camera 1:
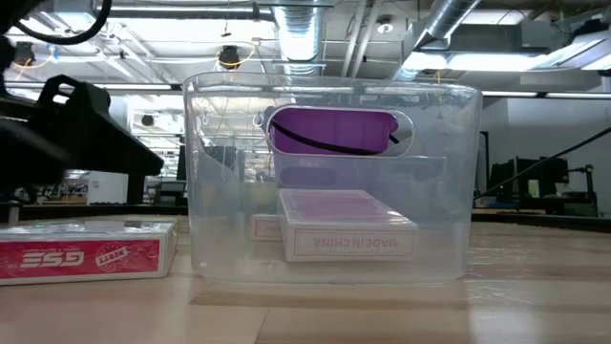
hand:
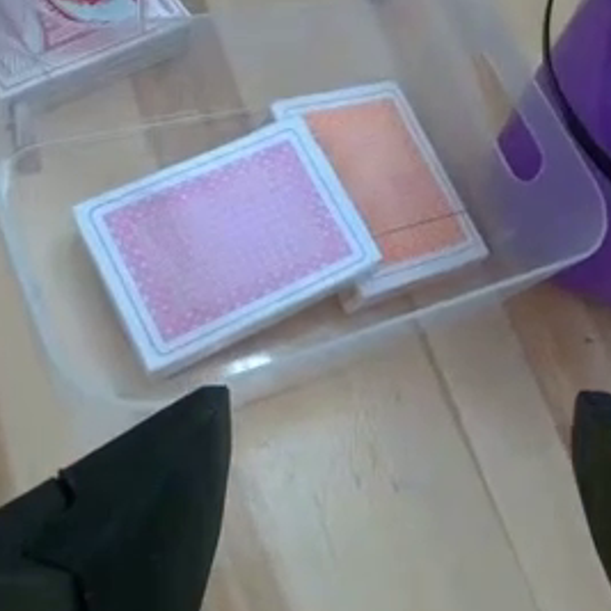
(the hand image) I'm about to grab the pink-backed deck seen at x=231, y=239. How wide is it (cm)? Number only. 9.3
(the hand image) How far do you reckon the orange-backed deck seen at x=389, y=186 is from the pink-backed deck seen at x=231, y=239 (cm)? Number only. 8.0
